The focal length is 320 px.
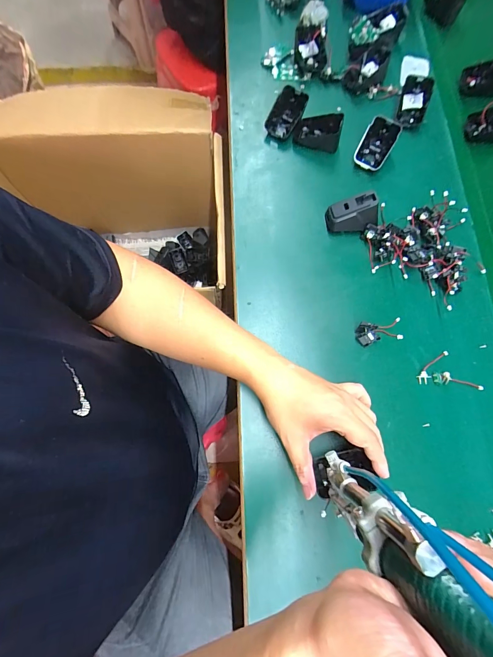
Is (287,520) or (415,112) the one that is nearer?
(287,520)

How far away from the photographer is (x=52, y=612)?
0.667ft

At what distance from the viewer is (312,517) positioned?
358 mm

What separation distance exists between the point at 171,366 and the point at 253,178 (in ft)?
1.06

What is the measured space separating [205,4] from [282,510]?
3.157 feet

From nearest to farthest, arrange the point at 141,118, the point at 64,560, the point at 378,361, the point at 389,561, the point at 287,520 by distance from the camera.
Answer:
1. the point at 389,561
2. the point at 64,560
3. the point at 287,520
4. the point at 378,361
5. the point at 141,118

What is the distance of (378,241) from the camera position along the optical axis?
0.43 meters

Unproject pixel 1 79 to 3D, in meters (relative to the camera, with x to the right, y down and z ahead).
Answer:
(-0.686, -0.696, 0.882)

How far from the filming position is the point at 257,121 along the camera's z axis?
1.638ft

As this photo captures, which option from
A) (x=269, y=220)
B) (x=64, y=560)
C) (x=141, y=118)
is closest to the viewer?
(x=64, y=560)

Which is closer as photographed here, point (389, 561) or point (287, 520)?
point (389, 561)

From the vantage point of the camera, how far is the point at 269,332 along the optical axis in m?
0.41

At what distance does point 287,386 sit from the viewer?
1.110ft

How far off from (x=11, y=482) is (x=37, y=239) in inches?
7.09

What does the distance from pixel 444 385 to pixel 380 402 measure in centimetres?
8.3

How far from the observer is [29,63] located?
75.9 centimetres

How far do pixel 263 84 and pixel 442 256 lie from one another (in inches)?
15.66

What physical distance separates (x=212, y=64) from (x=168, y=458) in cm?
94.4

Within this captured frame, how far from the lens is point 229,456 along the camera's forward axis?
1.05m

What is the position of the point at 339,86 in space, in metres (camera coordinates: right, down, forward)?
(0.151, -0.391, 0.510)

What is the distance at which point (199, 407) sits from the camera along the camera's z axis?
0.55 meters

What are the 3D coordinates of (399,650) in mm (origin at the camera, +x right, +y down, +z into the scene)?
(59, 124, 121)

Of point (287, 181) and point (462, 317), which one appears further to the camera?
point (287, 181)
